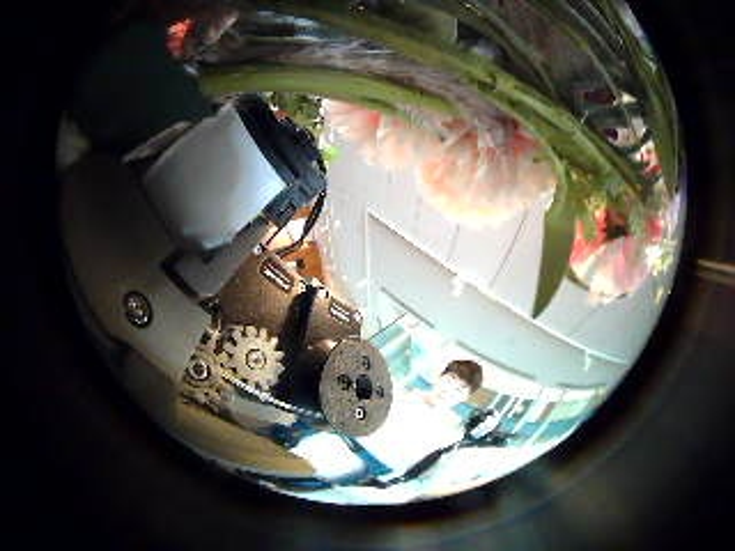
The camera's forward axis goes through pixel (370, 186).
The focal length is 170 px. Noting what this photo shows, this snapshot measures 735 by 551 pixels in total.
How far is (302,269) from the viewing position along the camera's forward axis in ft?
18.865

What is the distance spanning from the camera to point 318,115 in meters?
1.443

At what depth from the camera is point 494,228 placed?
1.302 meters
